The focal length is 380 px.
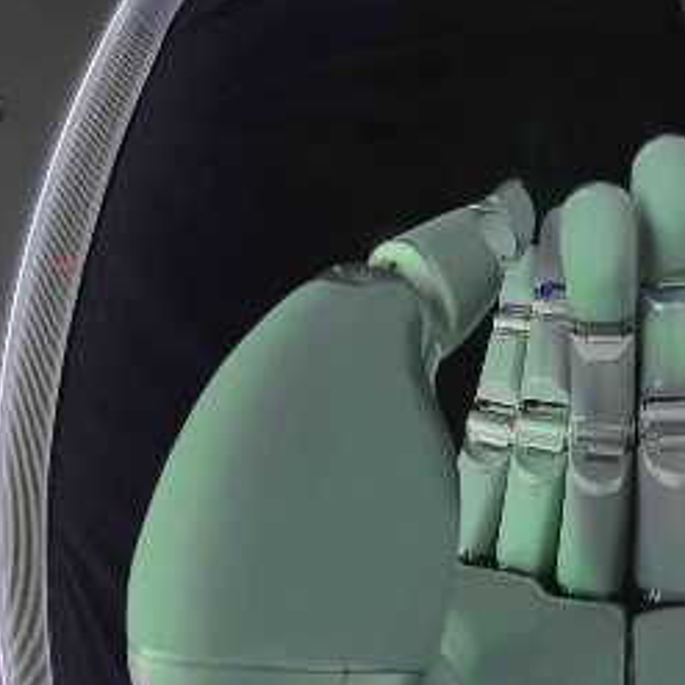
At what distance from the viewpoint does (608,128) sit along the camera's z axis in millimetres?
544

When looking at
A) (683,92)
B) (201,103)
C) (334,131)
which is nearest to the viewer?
(683,92)

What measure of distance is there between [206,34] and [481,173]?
1164 millimetres

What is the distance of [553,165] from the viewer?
1.924ft

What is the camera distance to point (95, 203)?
1206mm

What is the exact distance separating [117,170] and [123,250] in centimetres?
34.7

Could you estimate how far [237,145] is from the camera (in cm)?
97.2

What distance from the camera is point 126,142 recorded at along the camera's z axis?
130.6 cm

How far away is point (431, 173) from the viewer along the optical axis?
2.285 feet

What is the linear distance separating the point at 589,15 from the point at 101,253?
1.554 m

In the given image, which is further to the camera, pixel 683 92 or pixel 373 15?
pixel 373 15

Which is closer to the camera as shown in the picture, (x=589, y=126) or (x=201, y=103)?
(x=589, y=126)

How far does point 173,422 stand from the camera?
90.7 centimetres

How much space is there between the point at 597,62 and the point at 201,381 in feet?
3.452

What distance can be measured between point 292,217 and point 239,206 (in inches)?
6.97

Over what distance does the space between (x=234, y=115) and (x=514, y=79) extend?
0.760 m

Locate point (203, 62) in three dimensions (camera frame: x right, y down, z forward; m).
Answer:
(-0.518, -0.771, 1.162)

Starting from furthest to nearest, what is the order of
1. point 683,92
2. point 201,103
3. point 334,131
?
point 201,103 > point 334,131 > point 683,92

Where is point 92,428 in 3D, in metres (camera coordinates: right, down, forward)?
(-0.796, 0.208, 1.059)

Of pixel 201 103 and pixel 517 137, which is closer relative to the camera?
pixel 517 137

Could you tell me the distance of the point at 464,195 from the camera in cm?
65.6

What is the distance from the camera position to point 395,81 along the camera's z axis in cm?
77.6

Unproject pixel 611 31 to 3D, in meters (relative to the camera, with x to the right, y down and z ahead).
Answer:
(0.549, -0.554, 0.561)
